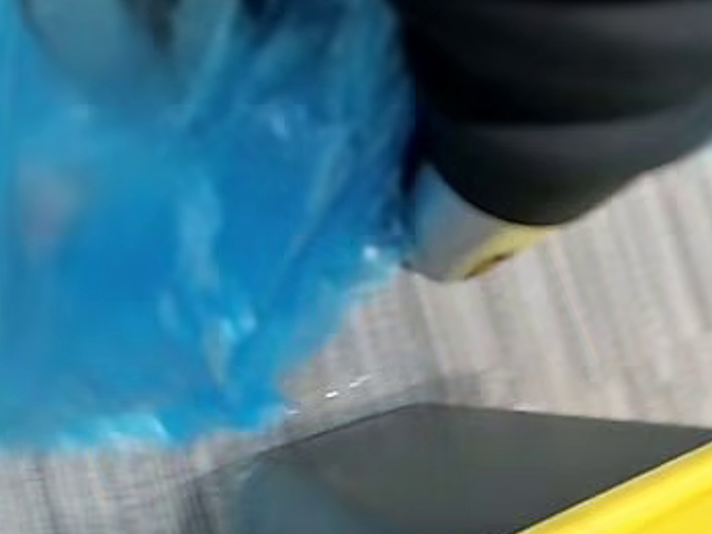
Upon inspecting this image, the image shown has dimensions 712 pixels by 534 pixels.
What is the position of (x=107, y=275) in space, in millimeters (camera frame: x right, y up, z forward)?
(-35, -1, 86)

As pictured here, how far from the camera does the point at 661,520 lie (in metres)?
0.301

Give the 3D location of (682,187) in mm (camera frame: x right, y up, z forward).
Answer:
(482, 121, 964)

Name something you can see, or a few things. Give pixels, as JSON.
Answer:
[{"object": "large trash can", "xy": [367, 532]}]

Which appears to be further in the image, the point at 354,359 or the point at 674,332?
the point at 674,332

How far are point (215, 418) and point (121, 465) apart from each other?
532mm

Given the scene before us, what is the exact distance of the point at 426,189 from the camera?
0.086m

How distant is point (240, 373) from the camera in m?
0.094

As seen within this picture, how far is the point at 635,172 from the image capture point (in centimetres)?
7.0

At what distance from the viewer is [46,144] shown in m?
0.081

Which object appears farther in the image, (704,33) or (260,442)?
(260,442)

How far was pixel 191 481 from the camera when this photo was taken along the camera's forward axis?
0.595 metres

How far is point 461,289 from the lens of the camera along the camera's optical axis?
29.93 inches

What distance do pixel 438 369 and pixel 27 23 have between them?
68.2cm

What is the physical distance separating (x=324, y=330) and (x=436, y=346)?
647 mm

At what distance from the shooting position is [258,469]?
0.590 m

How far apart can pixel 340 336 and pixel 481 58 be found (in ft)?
2.046

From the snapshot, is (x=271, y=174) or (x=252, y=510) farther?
(x=252, y=510)
